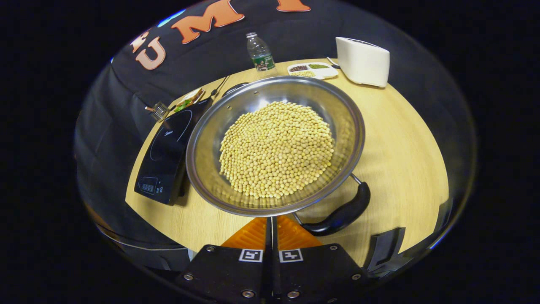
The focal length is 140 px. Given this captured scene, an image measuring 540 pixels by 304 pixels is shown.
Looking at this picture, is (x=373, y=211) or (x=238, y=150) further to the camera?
(x=238, y=150)

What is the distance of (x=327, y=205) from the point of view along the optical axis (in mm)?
159

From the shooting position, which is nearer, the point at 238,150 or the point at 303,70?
the point at 238,150

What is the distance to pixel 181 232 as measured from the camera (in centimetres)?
18.3

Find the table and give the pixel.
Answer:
(396,156)

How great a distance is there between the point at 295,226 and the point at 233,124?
0.210 meters

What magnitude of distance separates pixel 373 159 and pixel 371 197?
0.229 ft

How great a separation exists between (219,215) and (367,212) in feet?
0.742

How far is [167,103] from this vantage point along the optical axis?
2.356ft

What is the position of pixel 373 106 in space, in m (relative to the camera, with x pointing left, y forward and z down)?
(-0.235, 0.223, -0.127)

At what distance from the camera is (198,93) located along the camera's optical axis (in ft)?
1.573

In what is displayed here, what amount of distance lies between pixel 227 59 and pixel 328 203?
785 millimetres

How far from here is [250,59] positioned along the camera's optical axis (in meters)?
0.526

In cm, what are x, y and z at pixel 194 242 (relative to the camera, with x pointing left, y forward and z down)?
(14.0, 16.8, 18.2)

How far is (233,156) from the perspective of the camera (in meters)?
0.210

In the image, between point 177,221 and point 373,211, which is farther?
point 177,221

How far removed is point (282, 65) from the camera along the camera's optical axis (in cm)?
47.6

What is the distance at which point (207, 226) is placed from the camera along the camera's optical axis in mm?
184

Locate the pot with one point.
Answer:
(274, 143)
